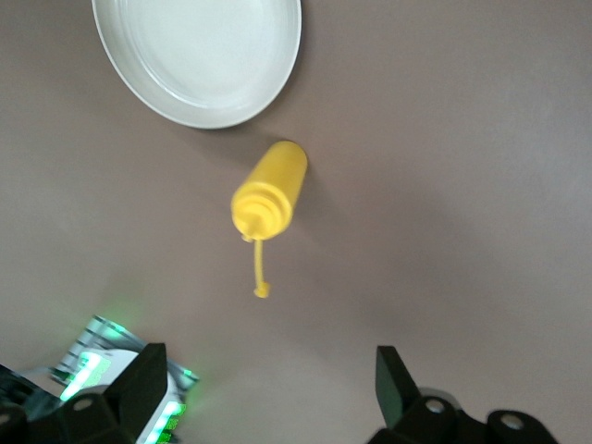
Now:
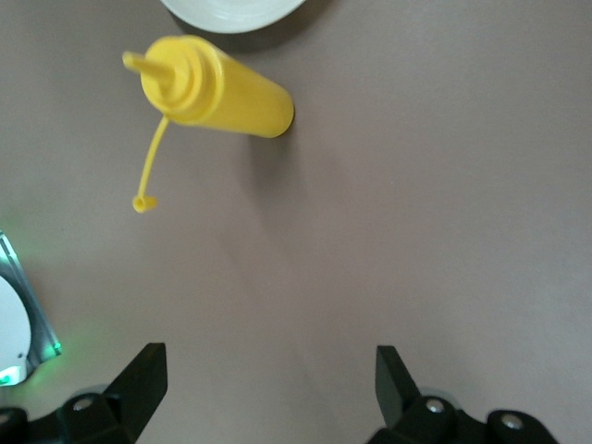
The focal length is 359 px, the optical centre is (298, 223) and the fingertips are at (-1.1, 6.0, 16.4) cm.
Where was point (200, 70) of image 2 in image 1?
[276, 208]
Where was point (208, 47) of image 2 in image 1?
[271, 187]
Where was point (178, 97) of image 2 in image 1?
[269, 230]
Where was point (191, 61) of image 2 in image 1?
[268, 206]
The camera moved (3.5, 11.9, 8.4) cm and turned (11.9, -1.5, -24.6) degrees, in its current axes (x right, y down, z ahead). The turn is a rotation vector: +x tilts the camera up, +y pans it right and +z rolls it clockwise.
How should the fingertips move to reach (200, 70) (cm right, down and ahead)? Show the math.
Match in image 1: (276, 208)
Lens distortion: small
With the camera's turn undone = (276, 208) rotated by (-11.9, 1.5, 24.6) degrees = (277, 275)
Parallax in y = 275 - 70 = 205 px
Pixels from centre = 275 - 223 = 52 px
Depth = (focal length * move down - pixels from centre * move ahead) / parallax = (359 * 11.9 - 52 * 8.4) / 205 = (4272.1 - 436.8) / 205 = 3835.3 / 205 = 18.7 cm
Right of the camera = (x - centre x) * depth / focal length = (200 - 298) * 18.7 / 359 = -5.1 cm
Down from the camera = (y - centre y) * depth / focal length = (70 - 223) * 18.7 / 359 = -8.0 cm
From the fingertips = (right, down, depth) - fingertips = (-5.1, -8.0, 18.7) - (-1.1, 6.0, 16.4) = (-4.0, -14.0, 2.3) cm
If I closed now, would that point be between the fingertips? no
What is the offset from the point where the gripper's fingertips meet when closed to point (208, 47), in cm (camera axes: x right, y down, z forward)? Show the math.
Match in image 1: (271, 187)
Lens distortion: small
With the camera's turn undone = (271, 187) rotated by (-11.9, 1.5, 24.6) degrees = (282, 254)
Parallax in y = 254 - 47 = 207 px
Pixels from centre = 254 - 223 = 31 px
Depth = (focal length * move down - pixels from centre * move ahead) / parallax = (359 * 11.9 - 31 * 8.4) / 207 = (4272.1 - 260.4) / 207 = 4011.7 / 207 = 19.4 cm
Right of the camera = (x - centre x) * depth / focal length = (208 - 298) * 19.4 / 359 = -4.9 cm
Down from the camera = (y - centre y) * depth / focal length = (47 - 223) * 19.4 / 359 = -9.5 cm
From the fingertips = (right, down, depth) - fingertips = (-4.9, -9.5, 19.4) - (-1.1, 6.0, 16.4) = (-3.8, -15.5, 3.0) cm
If I closed now, would that point be between the fingertips? no
